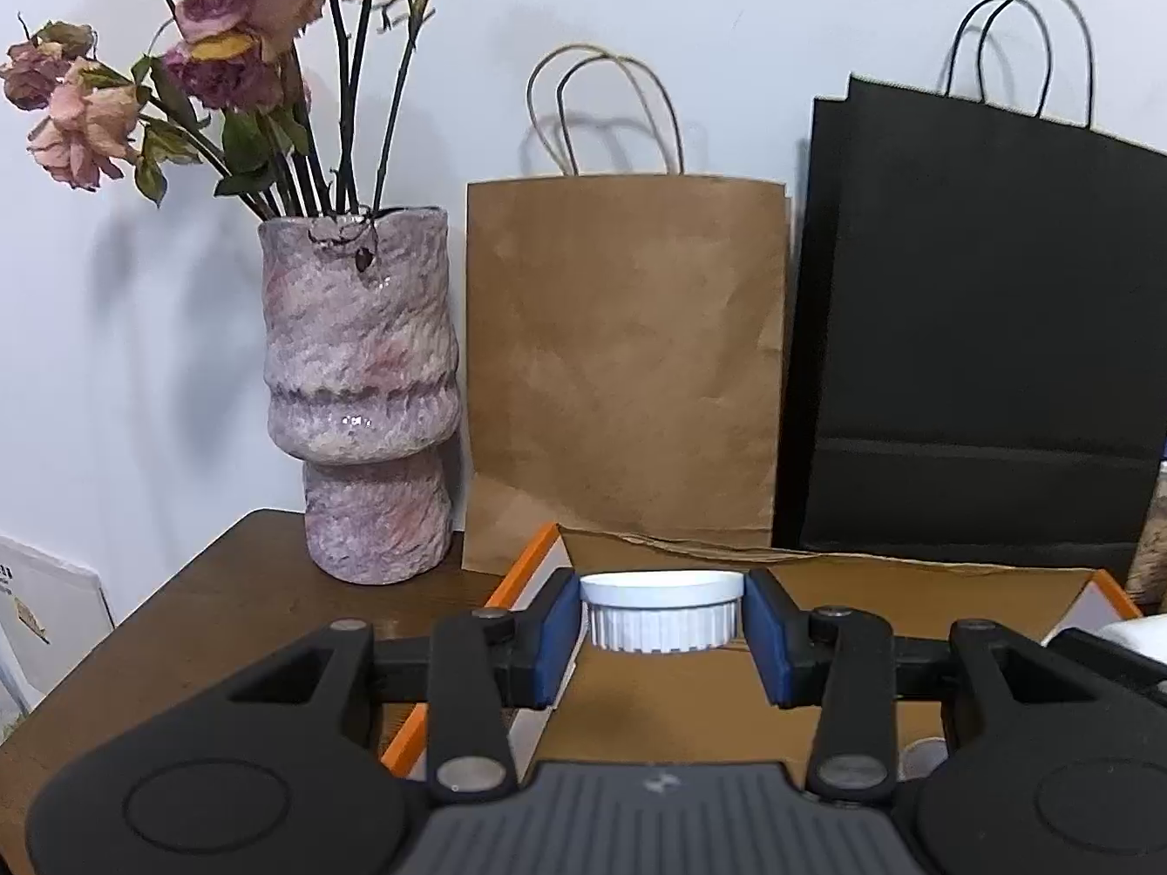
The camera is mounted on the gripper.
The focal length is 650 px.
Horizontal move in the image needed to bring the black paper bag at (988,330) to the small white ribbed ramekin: left.
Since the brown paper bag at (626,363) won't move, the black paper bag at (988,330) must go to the left in the image to meet it.
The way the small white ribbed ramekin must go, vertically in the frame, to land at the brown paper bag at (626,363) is up.
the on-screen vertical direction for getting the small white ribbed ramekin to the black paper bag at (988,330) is up
